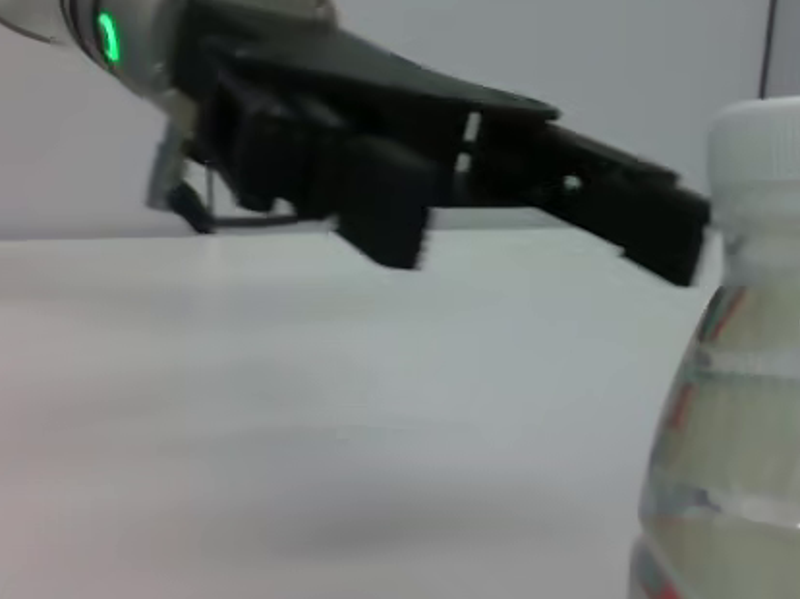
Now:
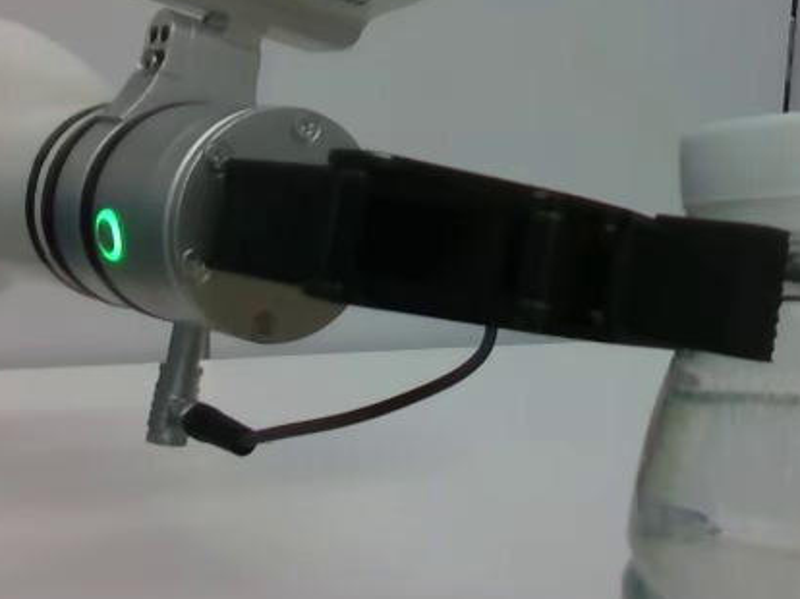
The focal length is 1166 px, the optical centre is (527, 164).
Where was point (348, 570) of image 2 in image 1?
[340, 426]
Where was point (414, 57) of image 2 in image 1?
out of view
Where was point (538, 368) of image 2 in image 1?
[529, 241]
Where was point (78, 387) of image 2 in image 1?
[100, 247]
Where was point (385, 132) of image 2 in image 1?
[388, 14]
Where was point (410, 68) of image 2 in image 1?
out of view
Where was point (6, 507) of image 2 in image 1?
[36, 358]
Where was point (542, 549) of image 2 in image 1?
[515, 412]
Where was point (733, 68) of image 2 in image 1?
out of view
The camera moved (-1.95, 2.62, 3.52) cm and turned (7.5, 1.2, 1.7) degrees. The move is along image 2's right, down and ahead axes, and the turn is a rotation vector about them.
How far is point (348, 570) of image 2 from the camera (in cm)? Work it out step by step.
Match in image 1: (340, 426)
Lens distortion: small
Corrected for the turn = (340, 426) rotated by (-7.5, -1.2, -1.7) degrees = (317, 600)
Shift in x = 317 − 348 = -31 px
Pixels from centre = 317 − 527 = -210 px
Depth = (focal length × move right − pixels from centre × move ahead) ÷ shift = (1166 × (-1.95) − (-210) × 3.52) ÷ (-31) = (-2273.7 − (-739.2)) ÷ (-31) = -1534.5 ÷ (-31) = 49.5 cm
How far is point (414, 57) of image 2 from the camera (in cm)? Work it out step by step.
Match in image 1: out of view, so can't triangulate
Depth ≈ 75.2 cm
